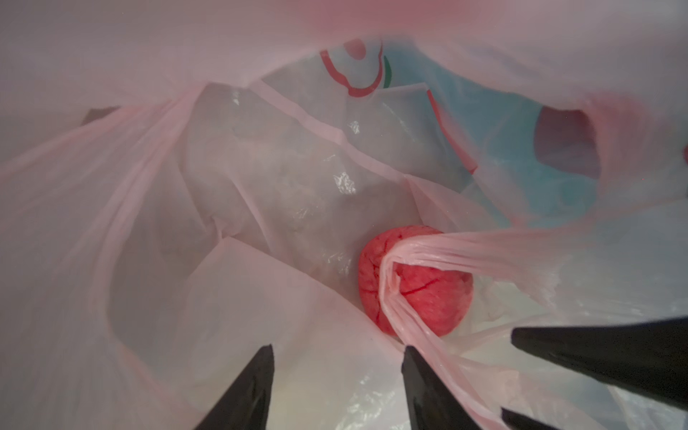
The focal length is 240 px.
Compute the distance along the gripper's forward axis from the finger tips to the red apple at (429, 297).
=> ~1.4 in.
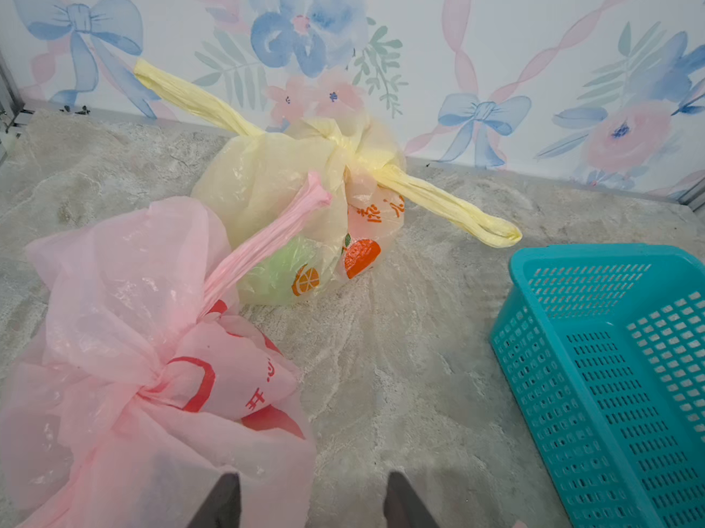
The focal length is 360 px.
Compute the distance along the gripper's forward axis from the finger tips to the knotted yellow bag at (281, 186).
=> ~9.6 in.
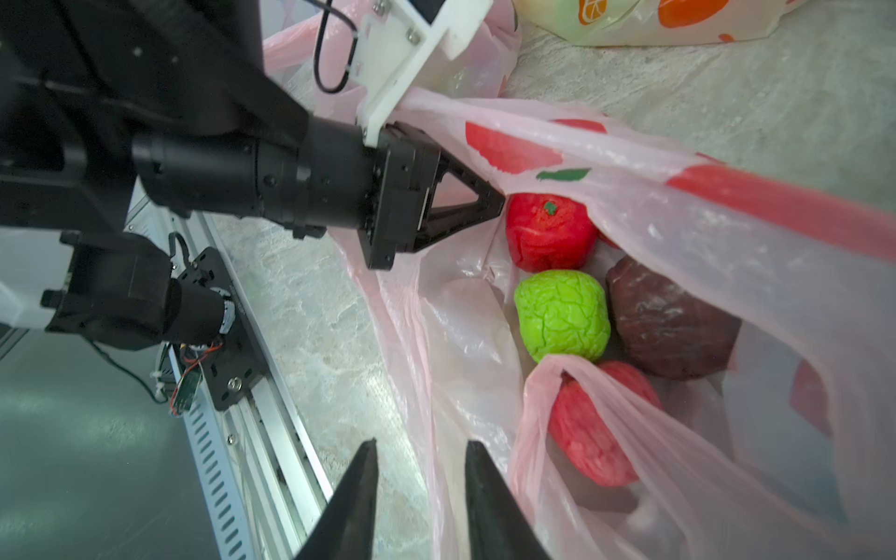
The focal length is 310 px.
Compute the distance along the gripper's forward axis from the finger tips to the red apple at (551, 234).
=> ~5.7 in.
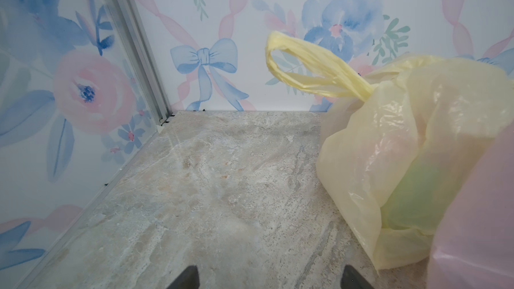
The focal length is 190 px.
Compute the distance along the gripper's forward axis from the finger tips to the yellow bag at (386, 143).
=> ~2.9 in.
